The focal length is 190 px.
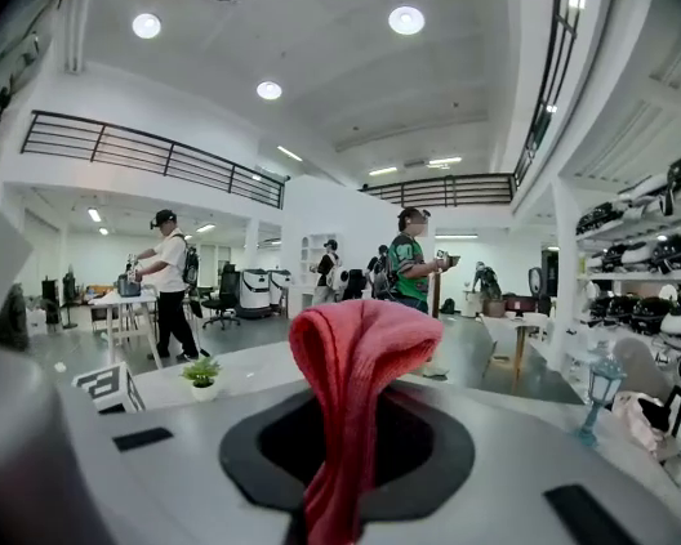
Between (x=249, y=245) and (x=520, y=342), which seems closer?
(x=520, y=342)

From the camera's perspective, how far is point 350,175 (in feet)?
22.275

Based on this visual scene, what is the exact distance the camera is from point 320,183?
427.3 centimetres

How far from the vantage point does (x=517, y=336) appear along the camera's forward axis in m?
1.340

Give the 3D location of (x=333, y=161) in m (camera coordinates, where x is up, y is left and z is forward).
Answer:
(3.762, 0.272, 6.167)

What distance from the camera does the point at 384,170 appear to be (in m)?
6.137

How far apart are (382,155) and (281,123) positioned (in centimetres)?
326.8

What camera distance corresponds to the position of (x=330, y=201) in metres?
4.119

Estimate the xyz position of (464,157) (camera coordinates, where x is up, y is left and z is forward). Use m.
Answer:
(3.472, -3.635, 4.715)

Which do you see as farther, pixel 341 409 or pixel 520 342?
pixel 520 342

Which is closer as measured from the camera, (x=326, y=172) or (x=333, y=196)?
(x=333, y=196)

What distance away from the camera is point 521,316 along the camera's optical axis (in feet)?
4.303

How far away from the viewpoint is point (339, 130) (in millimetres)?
5195

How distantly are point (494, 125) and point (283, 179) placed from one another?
5.914 metres

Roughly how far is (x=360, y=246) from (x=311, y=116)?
13.334 ft

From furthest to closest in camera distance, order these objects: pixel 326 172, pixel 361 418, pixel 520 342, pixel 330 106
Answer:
1. pixel 326 172
2. pixel 330 106
3. pixel 520 342
4. pixel 361 418

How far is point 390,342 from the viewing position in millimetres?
83

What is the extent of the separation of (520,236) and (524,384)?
3.948 meters

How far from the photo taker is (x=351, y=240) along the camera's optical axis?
12.795 ft

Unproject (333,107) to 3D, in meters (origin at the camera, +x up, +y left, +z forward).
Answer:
(4.342, 0.242, 4.299)

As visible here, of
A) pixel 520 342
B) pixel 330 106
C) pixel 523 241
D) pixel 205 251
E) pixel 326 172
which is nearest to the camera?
pixel 520 342

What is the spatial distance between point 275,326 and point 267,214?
9.007ft

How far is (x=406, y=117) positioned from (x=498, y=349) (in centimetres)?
576.2
